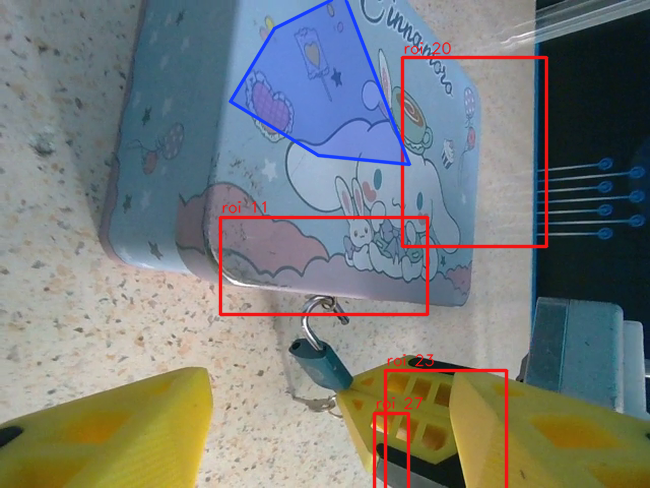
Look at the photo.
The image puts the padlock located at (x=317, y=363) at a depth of 180 mm.
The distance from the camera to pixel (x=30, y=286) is 130 mm.
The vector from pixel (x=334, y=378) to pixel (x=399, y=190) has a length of 92 mm.
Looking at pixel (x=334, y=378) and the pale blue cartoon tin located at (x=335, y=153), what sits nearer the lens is the pale blue cartoon tin located at (x=335, y=153).
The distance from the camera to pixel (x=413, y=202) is 174 mm.
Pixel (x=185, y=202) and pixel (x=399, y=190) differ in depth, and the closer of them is pixel (x=185, y=202).
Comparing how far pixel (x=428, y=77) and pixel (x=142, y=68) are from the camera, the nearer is pixel (x=142, y=68).
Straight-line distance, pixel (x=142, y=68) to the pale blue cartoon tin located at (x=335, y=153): 78 mm.
